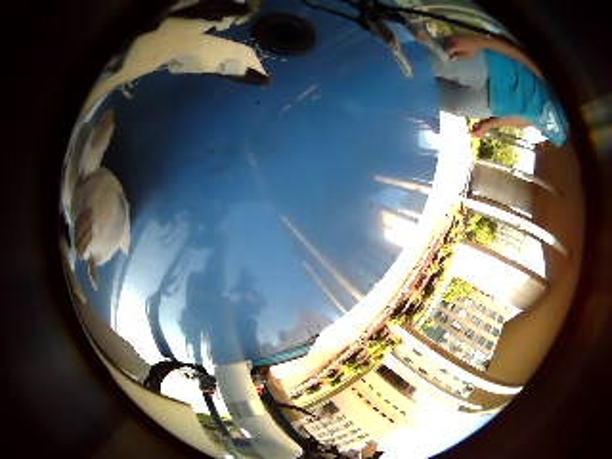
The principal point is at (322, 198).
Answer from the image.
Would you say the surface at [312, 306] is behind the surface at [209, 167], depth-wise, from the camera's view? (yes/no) yes
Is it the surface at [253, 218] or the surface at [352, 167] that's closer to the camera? the surface at [253, 218]
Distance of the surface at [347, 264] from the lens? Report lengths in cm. ~24.9 centimeters
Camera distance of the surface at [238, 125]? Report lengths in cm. ~10.2 centimeters
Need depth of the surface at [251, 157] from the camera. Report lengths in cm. ~11.8 centimeters
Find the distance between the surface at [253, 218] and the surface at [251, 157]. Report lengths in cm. ~5.9 centimeters
